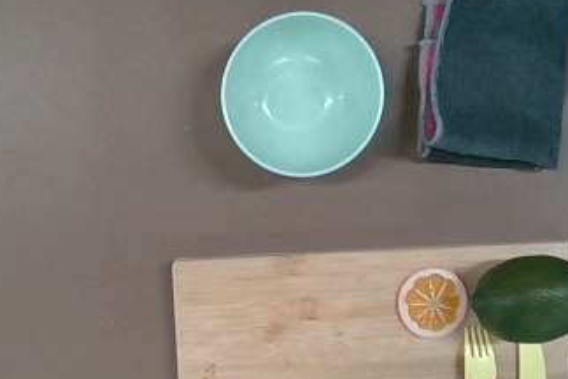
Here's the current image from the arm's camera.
**Before the grasp: does the blue bowl fit within a 5 centimetres grip aperture?**
no

